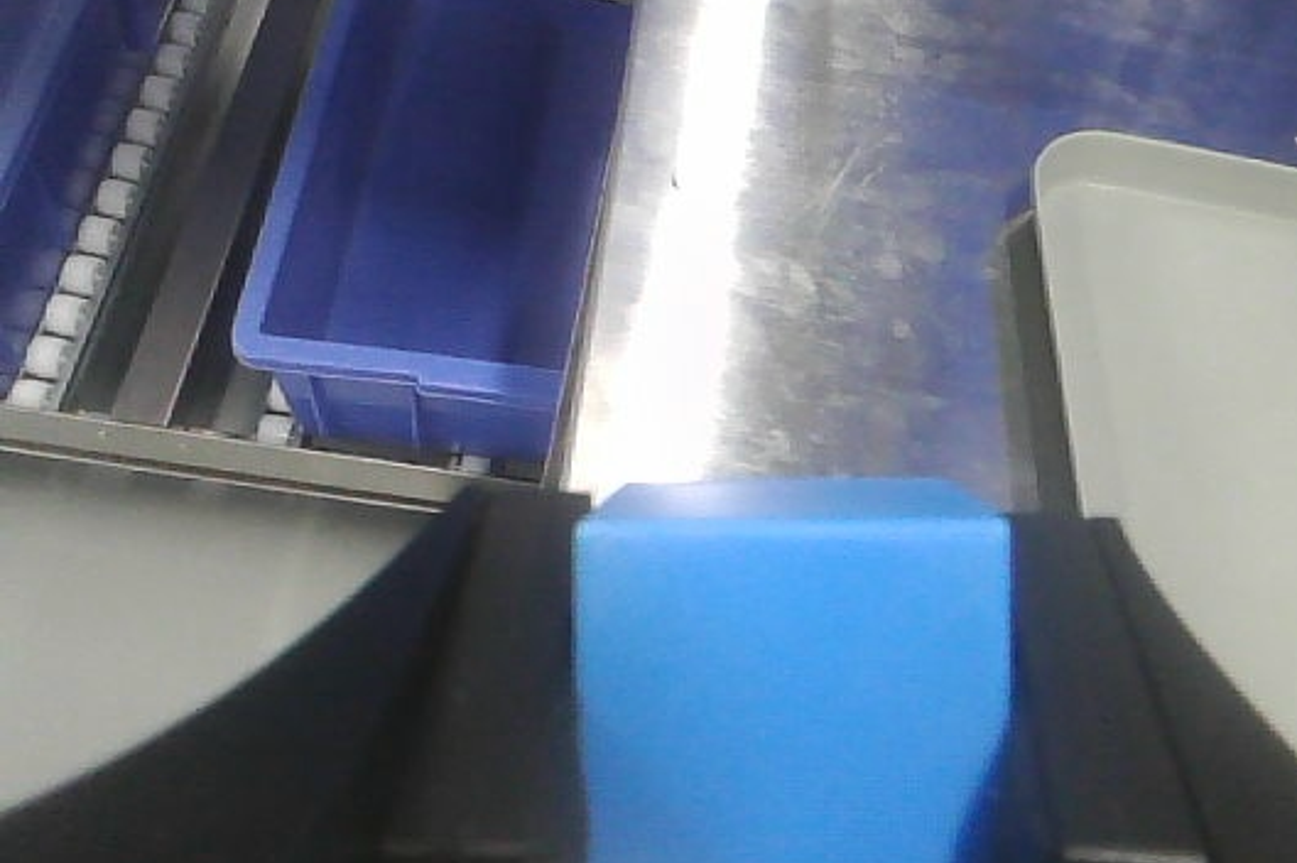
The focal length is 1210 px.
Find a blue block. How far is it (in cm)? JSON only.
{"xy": [785, 641], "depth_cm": 9.2}
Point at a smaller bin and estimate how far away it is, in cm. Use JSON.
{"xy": [430, 224], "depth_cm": 105.5}
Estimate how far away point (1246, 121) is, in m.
0.463
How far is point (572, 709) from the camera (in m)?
0.091
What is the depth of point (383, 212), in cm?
105.1
